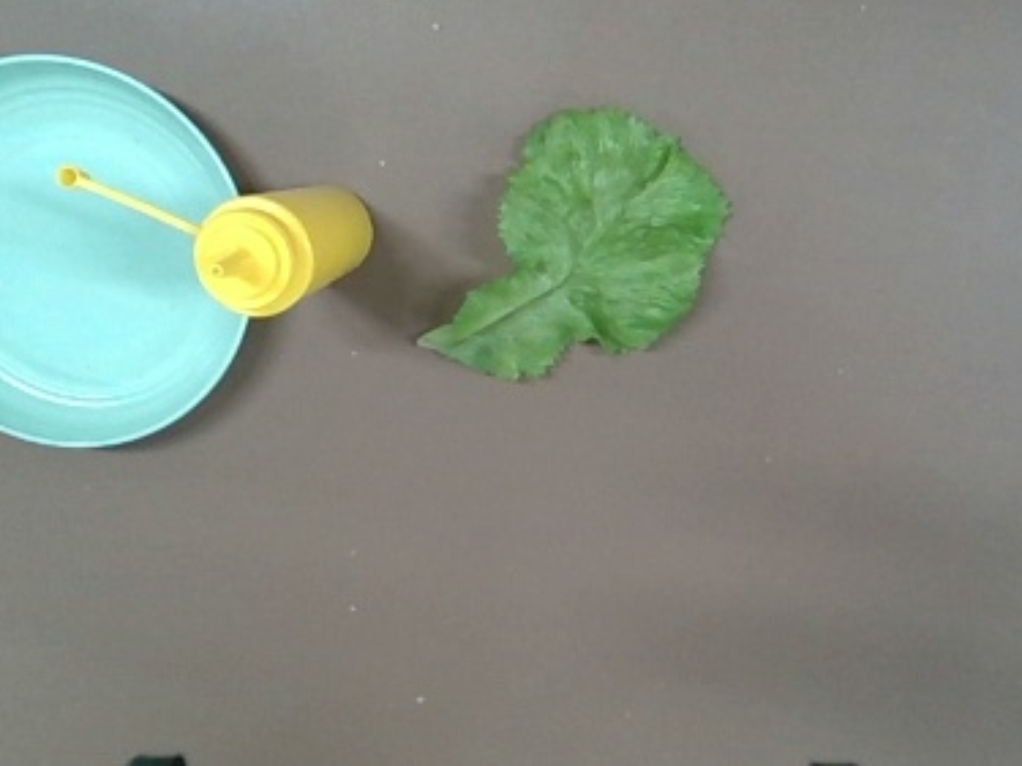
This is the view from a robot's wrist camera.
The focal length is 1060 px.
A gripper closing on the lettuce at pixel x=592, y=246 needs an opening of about 11.1 cm.
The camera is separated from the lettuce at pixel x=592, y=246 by 54.4 cm.
